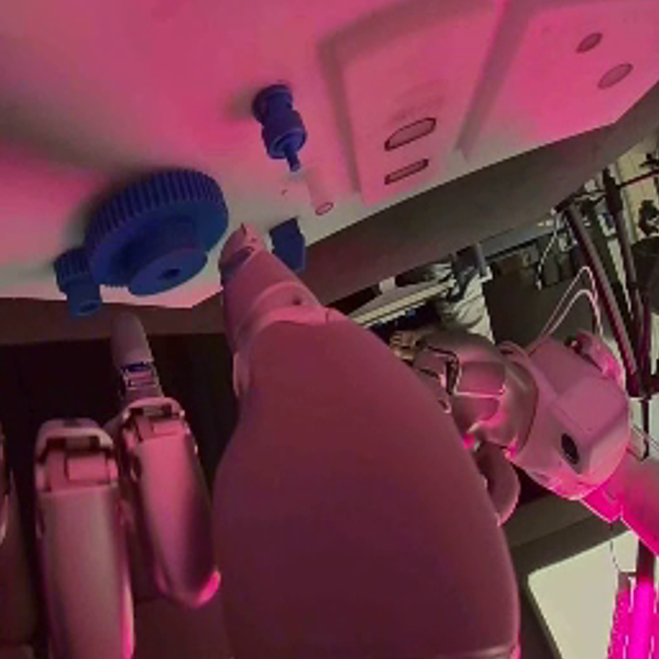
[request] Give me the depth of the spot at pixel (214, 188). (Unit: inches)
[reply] Estimated at 5.0 inches.
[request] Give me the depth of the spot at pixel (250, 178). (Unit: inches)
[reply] Looks like 5.7 inches.
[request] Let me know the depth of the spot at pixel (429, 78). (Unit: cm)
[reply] Depth: 11.3 centimeters.
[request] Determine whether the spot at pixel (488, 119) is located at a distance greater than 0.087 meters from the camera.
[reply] Yep.
